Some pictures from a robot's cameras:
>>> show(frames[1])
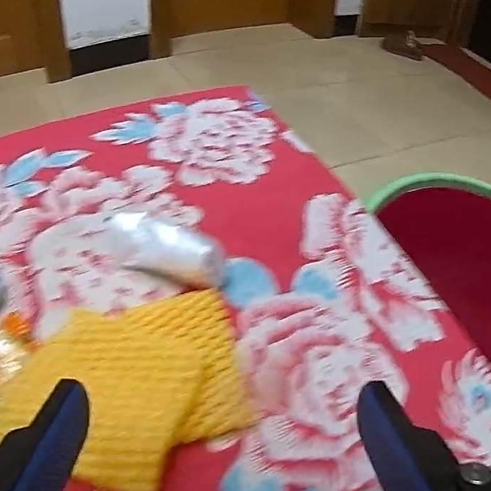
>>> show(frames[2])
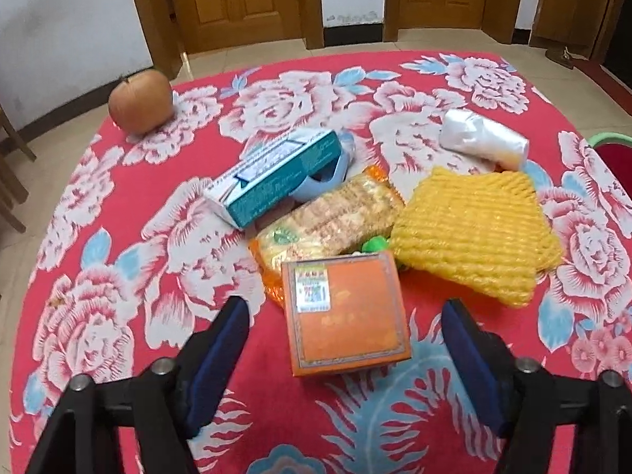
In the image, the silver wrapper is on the right.
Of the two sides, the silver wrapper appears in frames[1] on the left.
